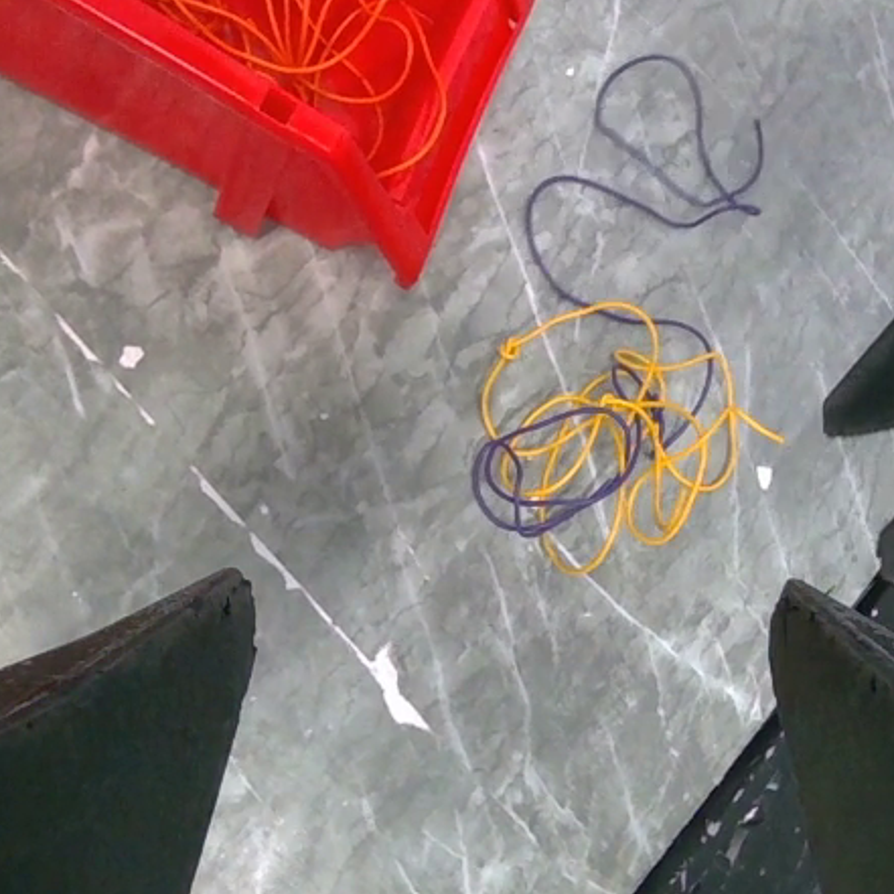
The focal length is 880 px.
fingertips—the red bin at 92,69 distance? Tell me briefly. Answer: Close to 19.7 centimeters.
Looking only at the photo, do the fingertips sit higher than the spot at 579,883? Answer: Yes.
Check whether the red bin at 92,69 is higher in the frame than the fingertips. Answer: Yes.
